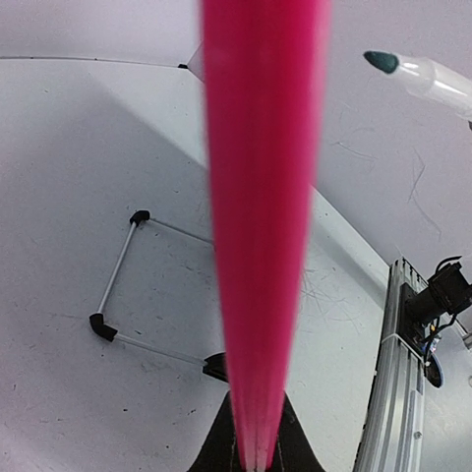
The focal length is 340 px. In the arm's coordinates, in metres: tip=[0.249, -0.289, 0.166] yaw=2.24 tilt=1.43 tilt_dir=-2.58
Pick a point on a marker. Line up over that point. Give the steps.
Marker: pixel (426, 79)
Where the gripper would land: (116, 468)
Offset right in the image ≈ -0.027 m (measured in the arm's xy plane; from this camera angle, the point appears right of the landing spot)
Offset up in the image ≈ 0.013 m
Image right, in the arm's axes = (cos(yaw), sin(yaw)) = (cos(2.24), sin(2.24)) = (-0.620, 0.784)
Image up, in the arm's axes = (-sin(yaw), cos(yaw)) = (-0.784, -0.620)
Move = offset right × image right + offset up × image up = -0.027 × (-0.620, 0.784) + 0.013 × (-0.784, -0.620) = (0.007, -0.029) m
Target = tip + move = (0.249, -0.289) + (0.007, -0.029) = (0.256, -0.318) m
Length of the move = √(0.007² + (-0.029)²) = 0.030 m
Lined up before the move (within 0.02 m)? 0.030 ≥ 0.02, so no
